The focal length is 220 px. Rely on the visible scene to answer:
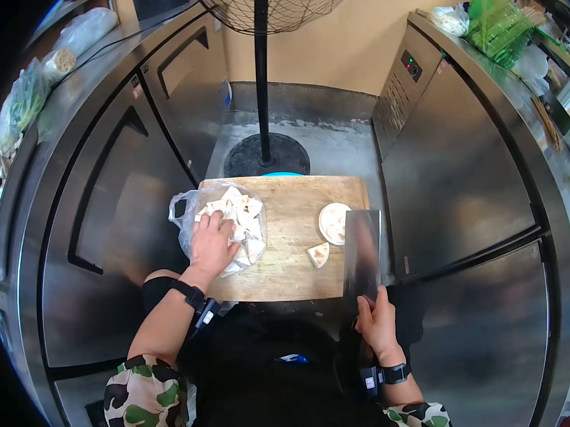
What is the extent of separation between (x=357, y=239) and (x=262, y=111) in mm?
573

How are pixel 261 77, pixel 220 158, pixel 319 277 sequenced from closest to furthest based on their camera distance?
pixel 319 277 → pixel 261 77 → pixel 220 158

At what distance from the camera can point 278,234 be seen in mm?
553

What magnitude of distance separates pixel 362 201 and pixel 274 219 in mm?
255

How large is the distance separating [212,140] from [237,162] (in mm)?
205

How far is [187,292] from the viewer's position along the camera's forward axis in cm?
33.0

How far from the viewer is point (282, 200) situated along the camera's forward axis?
592 millimetres

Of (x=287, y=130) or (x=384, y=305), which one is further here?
(x=287, y=130)

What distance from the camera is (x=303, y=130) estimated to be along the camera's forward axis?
46.55 inches

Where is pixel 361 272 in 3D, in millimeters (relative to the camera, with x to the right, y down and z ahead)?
(160, 125, 430)

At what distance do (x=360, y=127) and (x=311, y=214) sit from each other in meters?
0.93

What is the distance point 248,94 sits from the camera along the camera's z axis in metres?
1.09

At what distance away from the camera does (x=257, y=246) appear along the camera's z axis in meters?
0.52

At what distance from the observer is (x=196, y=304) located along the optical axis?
0.34 meters

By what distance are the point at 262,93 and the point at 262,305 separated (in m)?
0.79

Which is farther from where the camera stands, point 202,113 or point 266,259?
point 202,113

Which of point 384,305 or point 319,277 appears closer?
point 384,305

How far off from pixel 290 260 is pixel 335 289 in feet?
0.43

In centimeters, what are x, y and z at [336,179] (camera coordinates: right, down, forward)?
(14.8, -10.0, 62.5)

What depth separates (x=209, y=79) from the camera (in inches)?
28.47

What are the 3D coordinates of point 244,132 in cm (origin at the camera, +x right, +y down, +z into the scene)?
(-23.8, -45.8, 117.2)

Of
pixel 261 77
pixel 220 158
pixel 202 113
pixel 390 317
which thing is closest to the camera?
pixel 390 317

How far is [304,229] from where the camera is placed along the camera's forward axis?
1.840 feet
